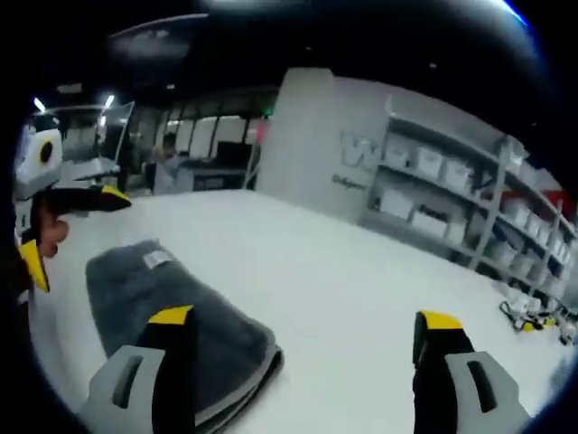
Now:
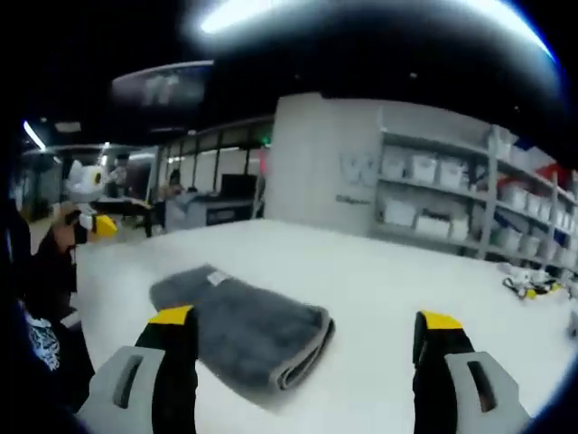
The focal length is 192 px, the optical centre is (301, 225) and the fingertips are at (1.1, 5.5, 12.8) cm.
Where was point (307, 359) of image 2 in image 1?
[232, 406]
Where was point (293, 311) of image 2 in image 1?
[226, 325]
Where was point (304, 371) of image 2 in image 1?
[227, 419]
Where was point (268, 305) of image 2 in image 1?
[200, 309]
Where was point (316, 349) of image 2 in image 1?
[249, 393]
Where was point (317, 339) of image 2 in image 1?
[252, 380]
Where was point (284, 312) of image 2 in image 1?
[214, 324]
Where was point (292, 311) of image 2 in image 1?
[224, 325]
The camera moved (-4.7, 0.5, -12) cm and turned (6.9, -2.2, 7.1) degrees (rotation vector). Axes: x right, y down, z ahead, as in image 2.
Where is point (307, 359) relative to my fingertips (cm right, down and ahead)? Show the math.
In image 1: (232, 406)
Lens distortion: too large to triangulate
Depth ≈ 20.8 cm
Right of the camera ≈ 0.7 cm
Down from the camera ≈ 17.7 cm
Offset = (right, down, depth) − fingertips = (0.7, 17.7, 20.8) − (1.1, 5.5, 12.8) = (-0.4, 12.2, 8.0) cm
Between the fingers? no
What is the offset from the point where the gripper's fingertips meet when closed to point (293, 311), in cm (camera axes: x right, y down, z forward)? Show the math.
In image 1: (226, 325)
Lens distortion: too large to triangulate
Depth ≈ 29.7 cm
Right of the camera ≈ -1.3 cm
Down from the camera ≈ 14.4 cm
Offset = (right, down, depth) − fingertips = (-1.3, 14.4, 29.7) − (1.1, 5.5, 12.8) = (-2.4, 8.9, 16.9) cm
Between the fingers? no
